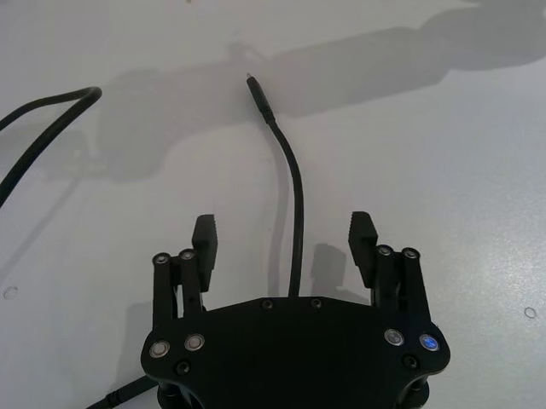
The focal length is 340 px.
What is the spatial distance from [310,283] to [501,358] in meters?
0.122

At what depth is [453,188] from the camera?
25.4 cm

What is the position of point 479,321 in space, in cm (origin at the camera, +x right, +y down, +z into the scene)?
(12.9, 7.7, 21.1)

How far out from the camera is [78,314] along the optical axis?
216mm

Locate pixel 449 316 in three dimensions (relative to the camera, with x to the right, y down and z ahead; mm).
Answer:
(111, 75, 212)

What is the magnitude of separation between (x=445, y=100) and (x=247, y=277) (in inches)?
8.94

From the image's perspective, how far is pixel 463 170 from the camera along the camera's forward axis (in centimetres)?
26.2

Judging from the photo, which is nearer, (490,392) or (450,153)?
(490,392)

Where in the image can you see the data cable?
(299, 196)

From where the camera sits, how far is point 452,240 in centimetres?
23.6

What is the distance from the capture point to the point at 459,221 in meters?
0.243

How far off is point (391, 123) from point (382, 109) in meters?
0.016

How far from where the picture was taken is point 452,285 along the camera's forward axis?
0.222 m

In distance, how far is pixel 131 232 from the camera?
24.4cm

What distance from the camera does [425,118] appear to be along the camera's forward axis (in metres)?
0.283

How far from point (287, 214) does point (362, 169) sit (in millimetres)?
69

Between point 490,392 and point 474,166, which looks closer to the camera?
point 490,392
